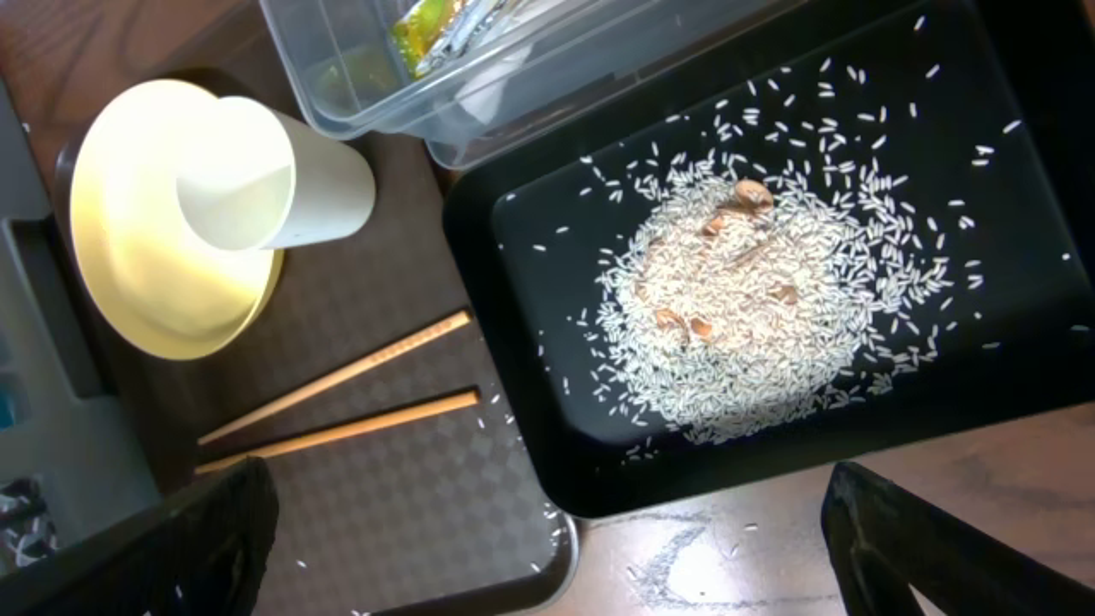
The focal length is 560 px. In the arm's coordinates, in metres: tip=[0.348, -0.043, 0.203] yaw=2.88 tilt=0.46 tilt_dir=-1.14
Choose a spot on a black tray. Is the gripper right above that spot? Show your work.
Black tray: at (1010, 77)
Where the gripper would land: (664, 341)
Gap right in the image ≈ 0.144 m
Gap up in the image ≈ 0.121 m
Image right, in the arm's axes = (cos(yaw), sin(yaw)) = (cos(2.88), sin(2.88)) = (-0.966, 0.259)
Image up, in the arm's axes = (-sin(yaw), cos(yaw)) = (-0.259, -0.966)
Move = gap right × image right + gap up × image up = 0.144 × (-0.966, 0.259) + 0.121 × (-0.259, -0.966) = (-0.170, -0.080) m
Goal = tip + move = (0.348, -0.043) + (-0.170, -0.080) = (0.178, -0.123) m
Length of the move = √((-0.170)² + (-0.080)²) = 0.188 m
Lined up (within 0.02 m)? 0.188 ≥ 0.02, so no
